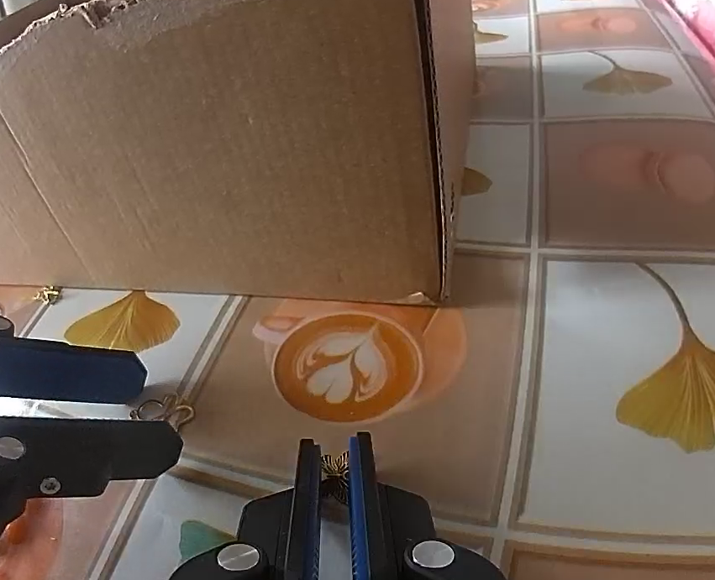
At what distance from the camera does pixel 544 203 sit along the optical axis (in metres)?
0.186

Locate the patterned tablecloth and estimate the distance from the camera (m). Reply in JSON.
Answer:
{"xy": [648, 216], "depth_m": 0.167}

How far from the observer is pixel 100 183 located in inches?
5.88

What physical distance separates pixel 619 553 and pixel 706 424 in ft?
0.141

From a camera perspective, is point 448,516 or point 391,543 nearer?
point 391,543

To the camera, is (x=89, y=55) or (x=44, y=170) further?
(x=44, y=170)

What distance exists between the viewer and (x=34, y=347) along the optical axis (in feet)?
0.399

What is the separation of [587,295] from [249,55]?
0.119m

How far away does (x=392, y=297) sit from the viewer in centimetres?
15.9

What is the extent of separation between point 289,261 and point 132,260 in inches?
2.50

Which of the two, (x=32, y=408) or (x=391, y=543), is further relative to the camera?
(x=32, y=408)

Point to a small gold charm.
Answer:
(330,470)

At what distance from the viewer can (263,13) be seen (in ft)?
0.330

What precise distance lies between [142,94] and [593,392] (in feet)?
0.471

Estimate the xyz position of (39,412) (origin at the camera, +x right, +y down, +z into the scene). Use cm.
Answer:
(-11.1, 4.1, 15.2)

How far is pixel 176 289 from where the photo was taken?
0.597ft

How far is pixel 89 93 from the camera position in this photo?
4.84 inches

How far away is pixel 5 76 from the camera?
0.395ft

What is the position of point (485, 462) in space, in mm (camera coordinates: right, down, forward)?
(32, 42, 120)

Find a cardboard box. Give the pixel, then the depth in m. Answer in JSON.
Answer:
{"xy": [235, 149], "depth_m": 0.130}
